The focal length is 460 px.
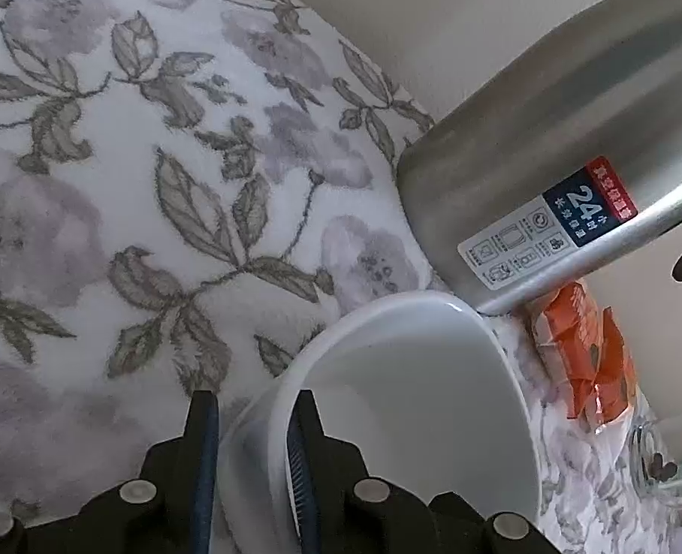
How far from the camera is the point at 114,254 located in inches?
5.71

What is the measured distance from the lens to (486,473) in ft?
0.52

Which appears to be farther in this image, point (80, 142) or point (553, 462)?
point (553, 462)

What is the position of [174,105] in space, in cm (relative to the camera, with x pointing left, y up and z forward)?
(7.3, 7.9, 19.0)

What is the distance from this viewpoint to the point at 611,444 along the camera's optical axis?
308mm

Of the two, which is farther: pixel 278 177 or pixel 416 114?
pixel 416 114

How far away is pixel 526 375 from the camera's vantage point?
0.28 metres

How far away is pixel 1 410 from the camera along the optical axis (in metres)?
0.10

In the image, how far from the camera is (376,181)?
25.9cm

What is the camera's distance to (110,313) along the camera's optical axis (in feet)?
0.45

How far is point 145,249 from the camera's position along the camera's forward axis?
0.15 metres

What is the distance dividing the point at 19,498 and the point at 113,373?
0.165ft

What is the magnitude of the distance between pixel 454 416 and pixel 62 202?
16.4cm

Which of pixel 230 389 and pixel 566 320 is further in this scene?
pixel 566 320

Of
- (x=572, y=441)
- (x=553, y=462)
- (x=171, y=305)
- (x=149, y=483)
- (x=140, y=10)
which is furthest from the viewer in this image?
(x=572, y=441)

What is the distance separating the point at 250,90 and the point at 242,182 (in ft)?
0.21

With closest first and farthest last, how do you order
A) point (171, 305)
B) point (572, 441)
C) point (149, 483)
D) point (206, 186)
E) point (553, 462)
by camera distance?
1. point (149, 483)
2. point (171, 305)
3. point (206, 186)
4. point (553, 462)
5. point (572, 441)

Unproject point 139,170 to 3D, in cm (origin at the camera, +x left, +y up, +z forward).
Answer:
(7.7, 4.2, 16.5)

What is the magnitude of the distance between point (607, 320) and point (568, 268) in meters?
0.16

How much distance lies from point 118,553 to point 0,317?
0.311 ft

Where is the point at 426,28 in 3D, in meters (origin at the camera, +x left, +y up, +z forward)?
(-0.074, 0.191, 0.319)

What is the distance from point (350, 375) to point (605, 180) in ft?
0.48

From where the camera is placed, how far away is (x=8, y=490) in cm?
9.4
